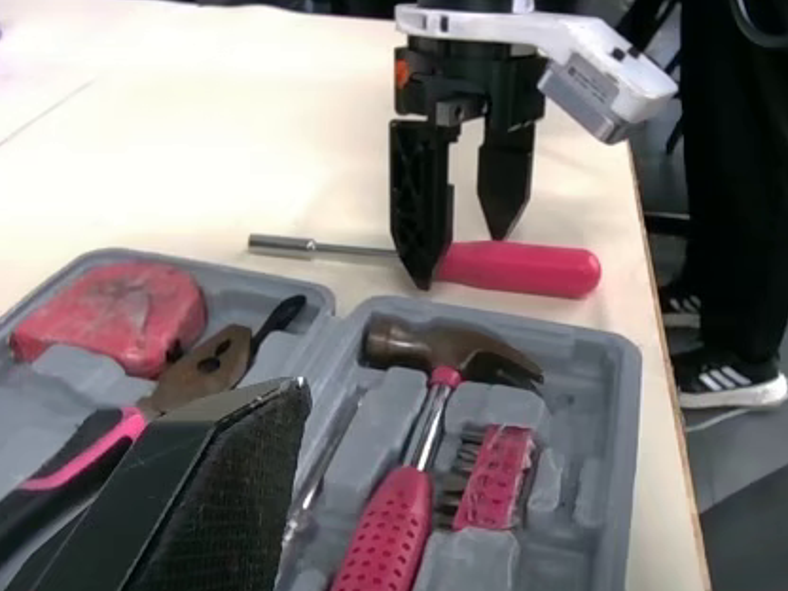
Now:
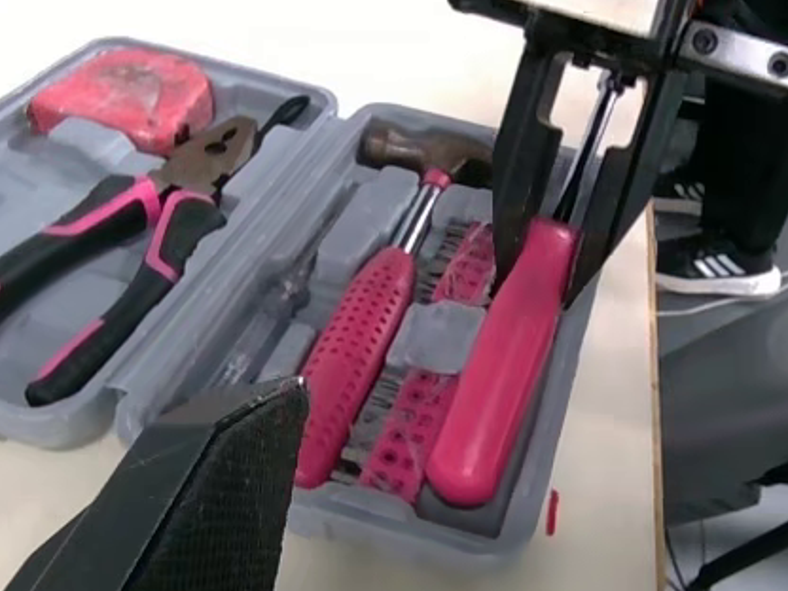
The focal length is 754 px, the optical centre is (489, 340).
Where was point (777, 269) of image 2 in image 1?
[783, 376]
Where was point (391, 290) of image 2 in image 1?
[408, 520]
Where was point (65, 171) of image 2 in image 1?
[49, 404]
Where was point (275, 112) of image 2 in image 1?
[270, 316]
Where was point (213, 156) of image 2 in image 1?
[206, 374]
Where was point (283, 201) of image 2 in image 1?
hidden
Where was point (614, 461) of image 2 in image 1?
out of view
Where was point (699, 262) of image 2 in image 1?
[704, 376]
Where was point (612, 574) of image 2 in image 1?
out of view
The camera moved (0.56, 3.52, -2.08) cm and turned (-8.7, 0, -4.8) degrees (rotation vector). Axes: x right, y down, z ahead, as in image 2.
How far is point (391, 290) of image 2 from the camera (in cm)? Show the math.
Same point in image 1: (408, 520)
Lens distortion: small
Corrected for the turn = (408, 520) rotated by (8.7, 0, 4.8) degrees = (400, 395)
Disparity in y = 395 - 290 = 105 px
Pixels from centre = 395 - 340 = 55 px
Depth = (focal length · move down - pixels from centre · move ahead) / disparity = (754 · 3.52 - 55 · (-2.08)) / 105 = (2654.08 - (-114.4)) / 105 = 2768.48 / 105 = 26.4 cm
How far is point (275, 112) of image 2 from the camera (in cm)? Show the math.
Same point in image 1: (270, 316)
Lens distortion: small
Corrected for the turn = (270, 316) rotated by (8.7, 0, 4.8) degrees = (274, 181)
Disparity in y = 181 - 112 = 69 px
Pixels from centre = 181 - 340 = -159 px
Depth = (focal length · move down - pixels from centre · move ahead) / disparity = (754 · 3.52 - (-159) · (-2.08)) / 69 = (2654.08 - 330.72) / 69 = 2323.36 / 69 = 33.7 cm
